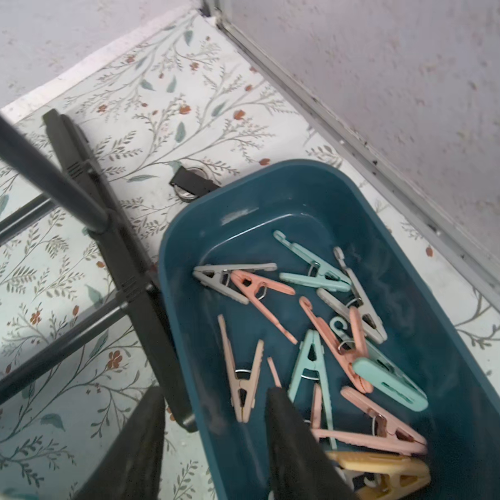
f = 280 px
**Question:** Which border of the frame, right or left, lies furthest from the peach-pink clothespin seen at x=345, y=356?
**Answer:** Left

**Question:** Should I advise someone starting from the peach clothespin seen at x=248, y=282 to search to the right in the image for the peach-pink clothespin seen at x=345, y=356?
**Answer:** Yes

